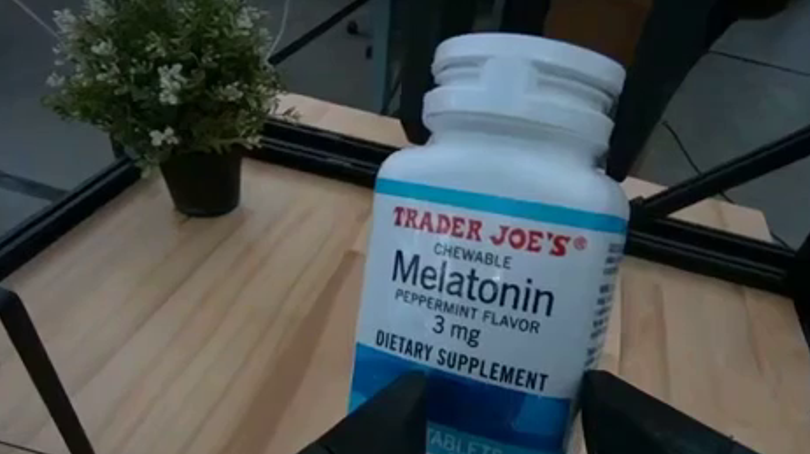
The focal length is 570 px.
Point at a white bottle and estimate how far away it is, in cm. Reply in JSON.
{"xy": [498, 211], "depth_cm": 10.0}
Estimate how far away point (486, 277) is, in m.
0.10
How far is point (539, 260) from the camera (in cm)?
10.2
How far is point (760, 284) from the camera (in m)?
0.64
